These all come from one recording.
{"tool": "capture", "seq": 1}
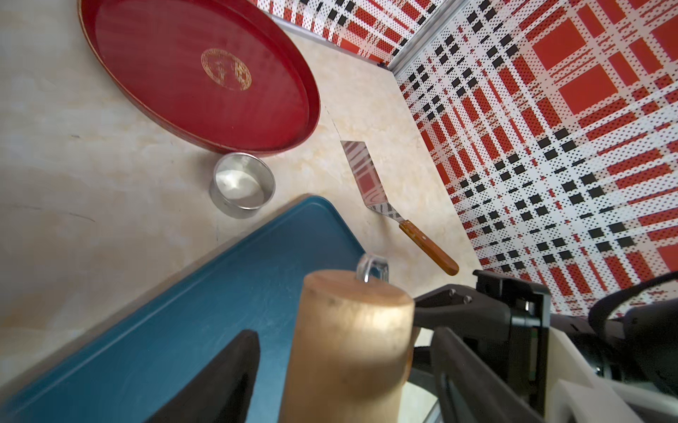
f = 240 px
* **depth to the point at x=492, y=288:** 7.9 inches
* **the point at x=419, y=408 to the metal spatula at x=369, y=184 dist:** 13.9 inches
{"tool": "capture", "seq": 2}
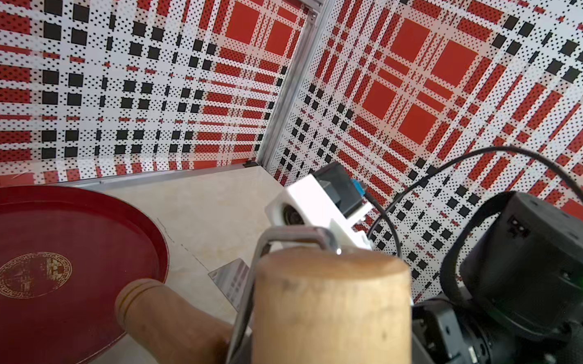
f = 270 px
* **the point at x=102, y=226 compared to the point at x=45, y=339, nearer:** The point at x=45, y=339
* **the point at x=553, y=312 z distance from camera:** 4.9 inches
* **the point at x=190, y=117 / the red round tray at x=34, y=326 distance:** 18.0 inches
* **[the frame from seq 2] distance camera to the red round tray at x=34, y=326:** 14.2 inches
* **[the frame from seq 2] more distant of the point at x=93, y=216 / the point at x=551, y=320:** The point at x=93, y=216
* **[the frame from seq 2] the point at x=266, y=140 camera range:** 35.8 inches
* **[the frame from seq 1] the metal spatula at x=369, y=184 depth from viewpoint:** 18.9 inches
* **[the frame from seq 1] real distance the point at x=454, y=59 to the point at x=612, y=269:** 24.6 inches
